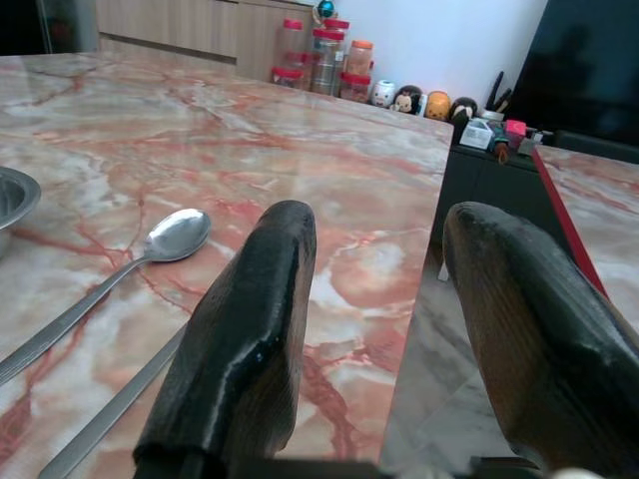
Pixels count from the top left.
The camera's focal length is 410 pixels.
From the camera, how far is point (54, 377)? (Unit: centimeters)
19.1 centimeters
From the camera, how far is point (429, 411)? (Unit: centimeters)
105.4 centimeters
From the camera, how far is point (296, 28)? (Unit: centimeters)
135.6 centimeters
